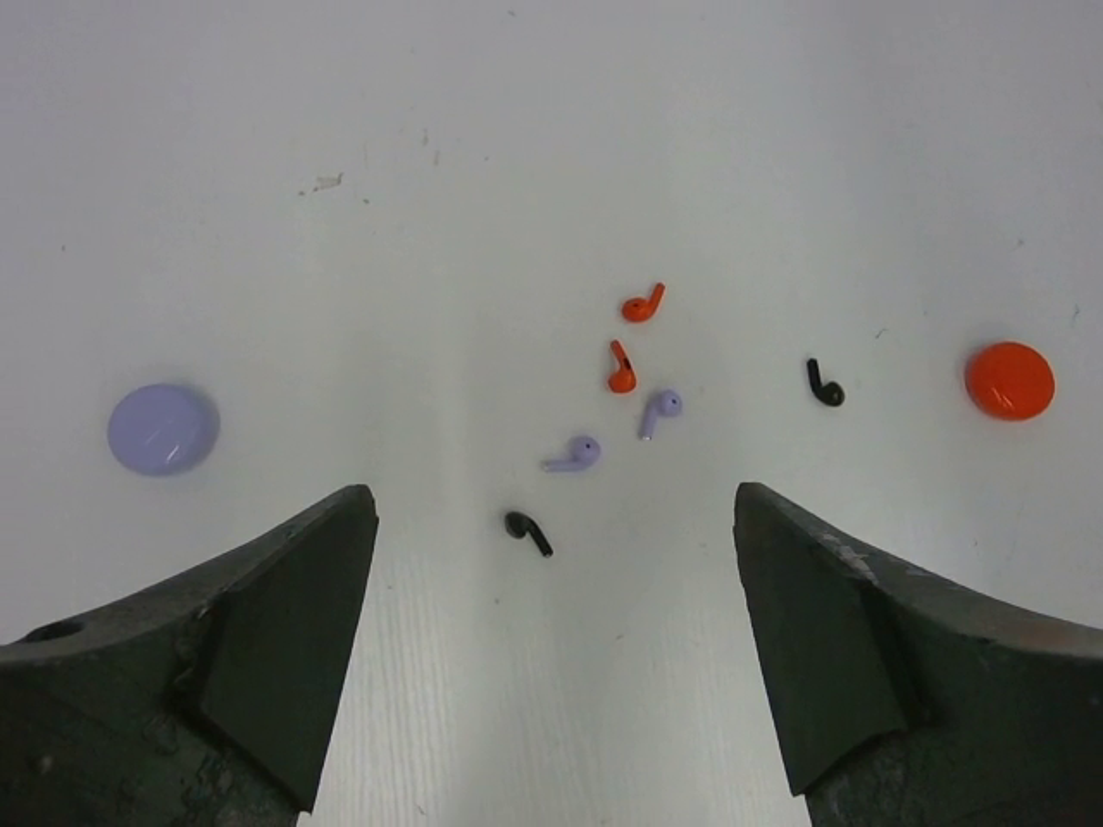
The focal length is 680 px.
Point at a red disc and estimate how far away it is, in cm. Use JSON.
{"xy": [1009, 378], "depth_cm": 39.7}
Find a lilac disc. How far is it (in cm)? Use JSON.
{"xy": [162, 429], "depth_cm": 34.5}
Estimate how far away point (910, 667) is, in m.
0.075
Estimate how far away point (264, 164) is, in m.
0.405
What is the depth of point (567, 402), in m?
0.388
